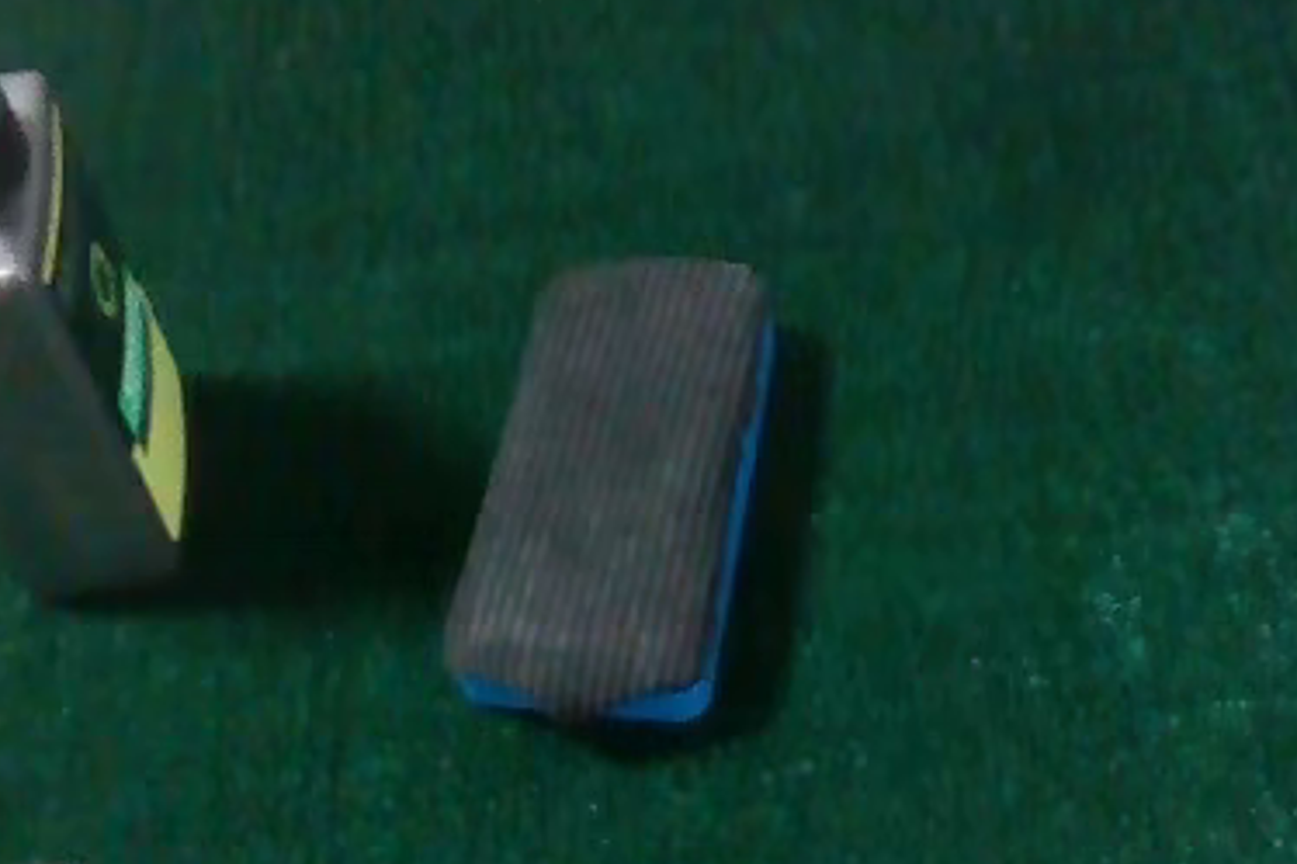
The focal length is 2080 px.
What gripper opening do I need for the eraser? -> 5.6 centimeters.
